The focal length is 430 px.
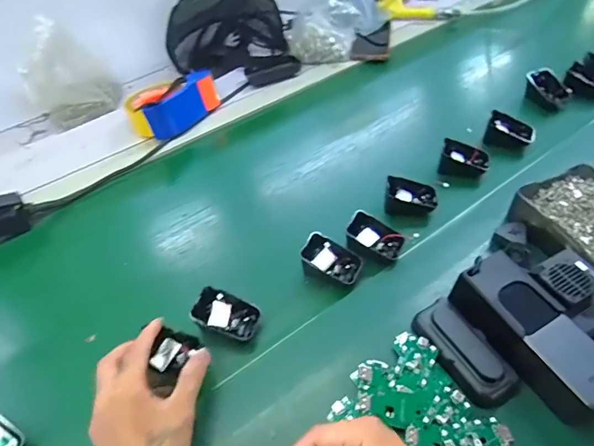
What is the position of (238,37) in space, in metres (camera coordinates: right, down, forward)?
(-0.130, -0.415, 0.974)

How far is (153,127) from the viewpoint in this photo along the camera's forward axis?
71.8cm

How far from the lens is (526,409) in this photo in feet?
1.313

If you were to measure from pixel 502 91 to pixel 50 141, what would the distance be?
3.232ft

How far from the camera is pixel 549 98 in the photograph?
0.721 meters

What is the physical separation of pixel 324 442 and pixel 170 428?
12.8 centimetres

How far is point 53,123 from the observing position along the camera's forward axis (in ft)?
2.687

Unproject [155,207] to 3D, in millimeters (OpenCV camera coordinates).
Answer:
(-247, -27, 758)

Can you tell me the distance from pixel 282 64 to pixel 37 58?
425mm

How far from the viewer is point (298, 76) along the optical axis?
2.800ft

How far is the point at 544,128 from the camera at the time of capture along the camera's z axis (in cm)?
76.1

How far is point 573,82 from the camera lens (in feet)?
2.485

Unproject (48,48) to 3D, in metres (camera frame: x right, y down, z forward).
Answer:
(-0.412, -0.289, 0.722)

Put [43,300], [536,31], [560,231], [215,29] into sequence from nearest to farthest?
1. [560,231]
2. [43,300]
3. [215,29]
4. [536,31]

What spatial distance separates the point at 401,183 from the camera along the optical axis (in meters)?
0.586

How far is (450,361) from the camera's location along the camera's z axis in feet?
1.376

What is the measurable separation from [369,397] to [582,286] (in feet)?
0.772

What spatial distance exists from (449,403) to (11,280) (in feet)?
1.946

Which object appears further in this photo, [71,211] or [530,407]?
[71,211]

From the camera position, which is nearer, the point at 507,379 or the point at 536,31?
the point at 507,379

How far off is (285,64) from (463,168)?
1.385 ft

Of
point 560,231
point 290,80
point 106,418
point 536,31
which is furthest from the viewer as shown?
point 536,31

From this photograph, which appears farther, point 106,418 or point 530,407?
point 530,407
